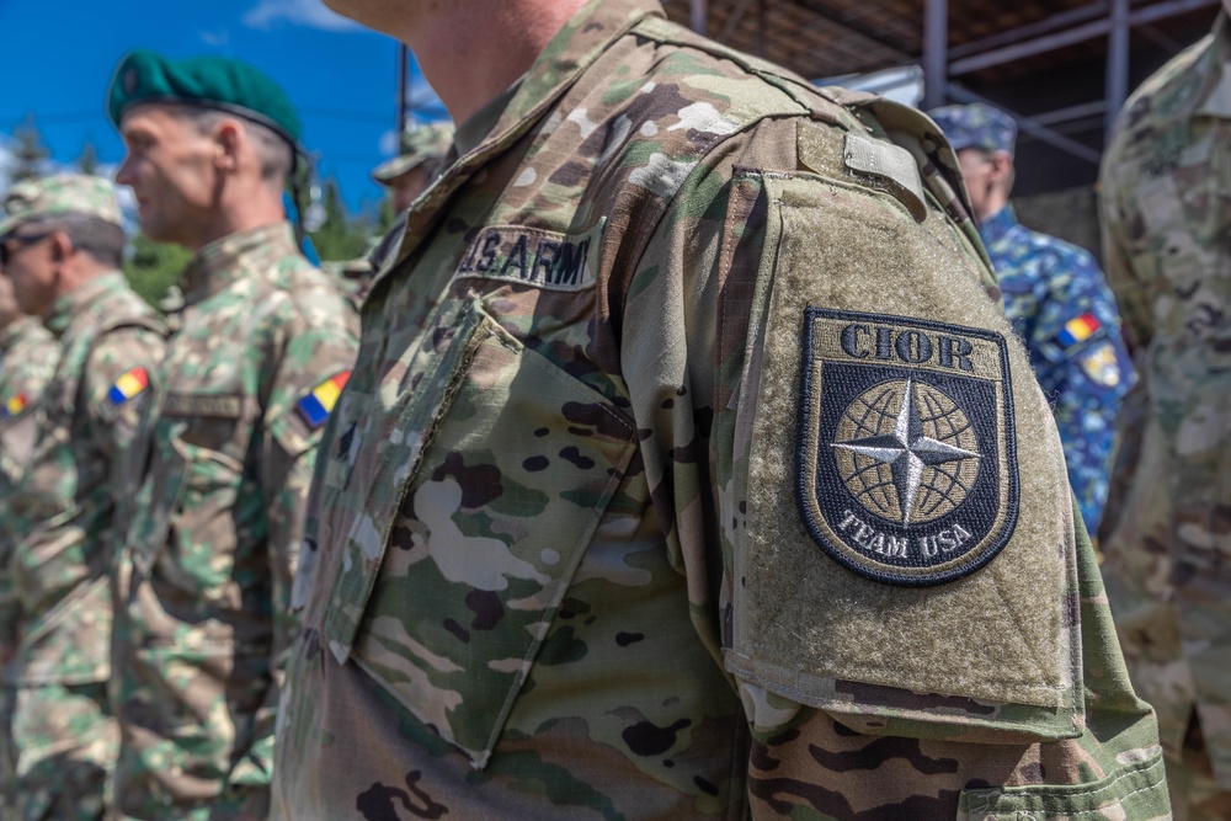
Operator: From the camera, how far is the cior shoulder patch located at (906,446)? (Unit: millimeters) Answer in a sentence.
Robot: In this image, the depth of the cior shoulder patch located at (906,446) is roughly 496 millimetres.
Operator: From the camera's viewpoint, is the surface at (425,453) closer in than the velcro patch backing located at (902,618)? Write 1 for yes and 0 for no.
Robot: 0
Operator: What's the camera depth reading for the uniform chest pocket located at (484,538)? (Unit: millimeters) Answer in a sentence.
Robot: In this image, the depth of the uniform chest pocket located at (484,538) is roughly 557 millimetres.
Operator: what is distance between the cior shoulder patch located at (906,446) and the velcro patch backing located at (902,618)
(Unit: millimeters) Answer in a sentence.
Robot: The velcro patch backing located at (902,618) lies at a distance from the cior shoulder patch located at (906,446) of about 53 millimetres.
